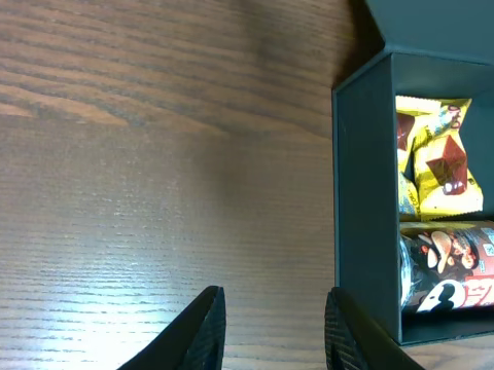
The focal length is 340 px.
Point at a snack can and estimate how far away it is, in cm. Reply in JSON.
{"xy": [463, 270], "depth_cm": 21.8}
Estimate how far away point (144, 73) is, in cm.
24.6
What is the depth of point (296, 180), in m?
0.27
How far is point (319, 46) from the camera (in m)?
0.28
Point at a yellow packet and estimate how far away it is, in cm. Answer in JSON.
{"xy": [450, 193], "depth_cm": 25.6}
